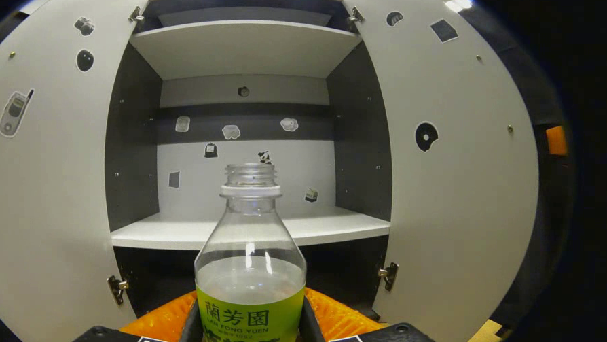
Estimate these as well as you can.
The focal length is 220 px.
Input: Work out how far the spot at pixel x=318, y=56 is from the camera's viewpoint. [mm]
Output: 497 mm
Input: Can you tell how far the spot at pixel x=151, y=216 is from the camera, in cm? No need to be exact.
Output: 42 cm
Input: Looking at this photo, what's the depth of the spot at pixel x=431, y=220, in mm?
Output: 254 mm
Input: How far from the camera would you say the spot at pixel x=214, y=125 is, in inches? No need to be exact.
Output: 21 in
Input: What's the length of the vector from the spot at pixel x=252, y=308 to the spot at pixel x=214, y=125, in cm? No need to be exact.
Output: 54 cm
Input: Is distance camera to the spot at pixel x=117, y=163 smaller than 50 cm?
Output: Yes
